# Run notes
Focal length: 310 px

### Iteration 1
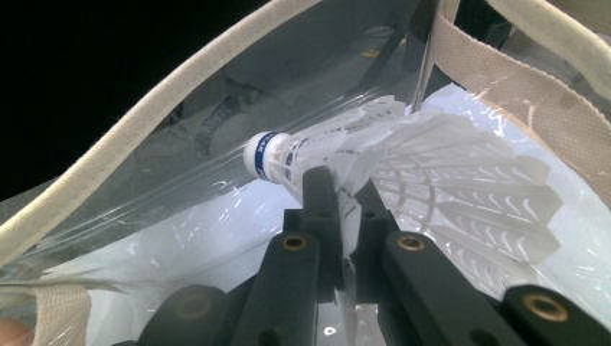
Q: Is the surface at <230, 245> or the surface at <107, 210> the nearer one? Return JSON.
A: {"answer": "surface at <230, 245>"}
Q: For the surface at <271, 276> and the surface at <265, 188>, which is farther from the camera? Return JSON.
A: {"answer": "surface at <265, 188>"}
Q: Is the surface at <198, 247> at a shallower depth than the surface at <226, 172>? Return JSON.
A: {"answer": true}
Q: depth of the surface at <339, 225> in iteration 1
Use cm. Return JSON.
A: {"answer_cm": 8.0}

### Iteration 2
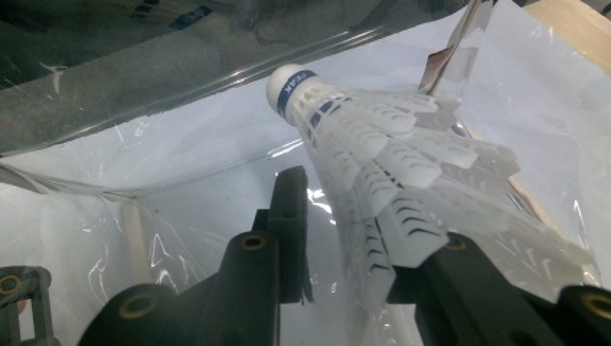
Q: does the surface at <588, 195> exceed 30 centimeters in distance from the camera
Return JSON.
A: {"answer": false}

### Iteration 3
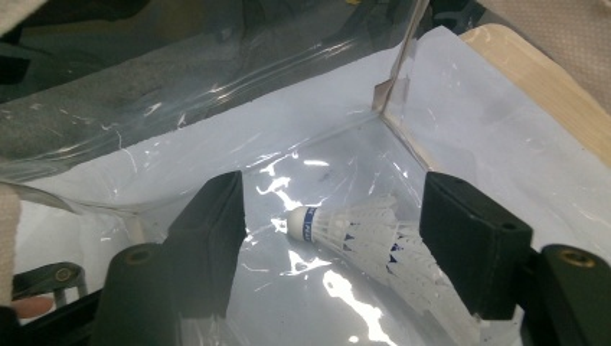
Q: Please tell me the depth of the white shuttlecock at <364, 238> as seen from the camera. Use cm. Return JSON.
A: {"answer_cm": 21.8}
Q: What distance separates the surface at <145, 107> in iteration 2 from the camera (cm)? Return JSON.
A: {"answer_cm": 25.7}
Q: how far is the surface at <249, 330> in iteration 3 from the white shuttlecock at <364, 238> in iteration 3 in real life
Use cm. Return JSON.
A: {"answer_cm": 9.8}
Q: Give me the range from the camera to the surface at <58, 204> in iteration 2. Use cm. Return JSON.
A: {"answer_cm": 21.4}
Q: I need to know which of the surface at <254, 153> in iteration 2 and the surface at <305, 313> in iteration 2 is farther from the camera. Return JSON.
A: {"answer": "surface at <254, 153> in iteration 2"}
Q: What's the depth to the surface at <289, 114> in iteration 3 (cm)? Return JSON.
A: {"answer_cm": 30.3}
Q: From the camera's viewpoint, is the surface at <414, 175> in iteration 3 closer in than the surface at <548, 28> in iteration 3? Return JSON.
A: {"answer": false}
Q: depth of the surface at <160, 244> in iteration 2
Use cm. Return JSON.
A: {"answer_cm": 19.6}
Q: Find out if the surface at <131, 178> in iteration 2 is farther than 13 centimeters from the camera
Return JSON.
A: {"answer": true}
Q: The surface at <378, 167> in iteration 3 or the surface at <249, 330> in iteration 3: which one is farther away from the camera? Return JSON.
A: {"answer": "surface at <378, 167> in iteration 3"}
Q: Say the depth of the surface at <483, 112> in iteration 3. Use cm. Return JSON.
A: {"answer_cm": 30.8}
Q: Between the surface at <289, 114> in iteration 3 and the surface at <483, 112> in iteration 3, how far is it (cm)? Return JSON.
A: {"answer_cm": 19.2}
